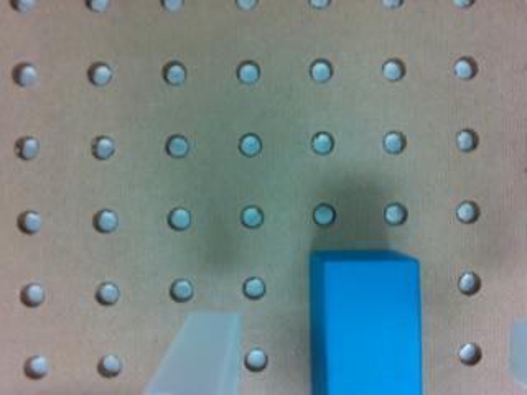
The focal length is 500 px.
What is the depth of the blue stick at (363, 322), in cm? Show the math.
Actual span ≈ 3.5 cm
Opposite edges: (312, 322), (420, 322)
Span in the image = 420 - 312 = 108 px
Depth = focal length · actual span / span in the image = 500 · 3.5 / 108 = 16.2 cm
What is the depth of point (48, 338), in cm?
17.5
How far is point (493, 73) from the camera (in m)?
0.18
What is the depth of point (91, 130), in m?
0.17
